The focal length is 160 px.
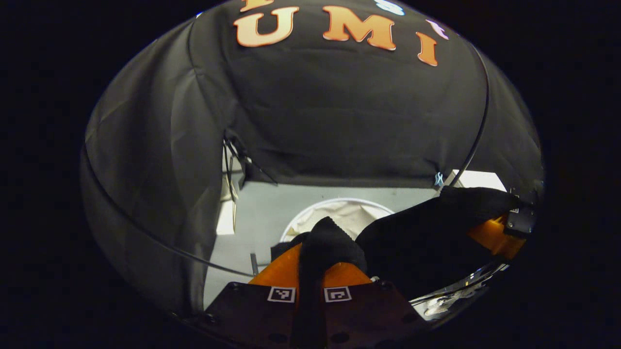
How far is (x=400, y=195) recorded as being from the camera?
0.989 meters

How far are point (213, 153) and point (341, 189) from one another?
34.97 inches

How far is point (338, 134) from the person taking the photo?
2.812 feet

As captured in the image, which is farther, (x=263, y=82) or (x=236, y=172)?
(x=236, y=172)

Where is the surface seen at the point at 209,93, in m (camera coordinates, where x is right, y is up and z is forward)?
(-0.561, 0.527, 0.618)

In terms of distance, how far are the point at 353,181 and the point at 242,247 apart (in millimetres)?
883

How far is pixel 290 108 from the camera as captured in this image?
76.8cm

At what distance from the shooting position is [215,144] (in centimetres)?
78.7

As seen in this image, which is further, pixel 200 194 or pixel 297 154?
pixel 297 154

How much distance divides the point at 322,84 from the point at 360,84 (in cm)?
19.7

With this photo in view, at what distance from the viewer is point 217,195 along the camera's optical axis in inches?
33.87

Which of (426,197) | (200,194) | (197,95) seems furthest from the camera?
(426,197)

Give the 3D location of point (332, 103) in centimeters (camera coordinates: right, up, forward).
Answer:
(11.9, 42.9, 73.1)

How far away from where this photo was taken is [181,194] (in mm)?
593

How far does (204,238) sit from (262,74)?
1.100 meters

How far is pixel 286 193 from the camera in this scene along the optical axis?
106.0 cm

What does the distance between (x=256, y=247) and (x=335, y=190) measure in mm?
670

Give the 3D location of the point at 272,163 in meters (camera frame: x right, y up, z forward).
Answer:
(-0.258, 0.096, 1.055)

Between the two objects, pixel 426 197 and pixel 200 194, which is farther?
pixel 426 197

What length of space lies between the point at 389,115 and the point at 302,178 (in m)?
0.745

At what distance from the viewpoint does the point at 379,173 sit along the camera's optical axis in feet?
3.302

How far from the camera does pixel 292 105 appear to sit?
2.486ft

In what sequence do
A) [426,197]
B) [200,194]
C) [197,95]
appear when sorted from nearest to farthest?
[197,95]
[200,194]
[426,197]
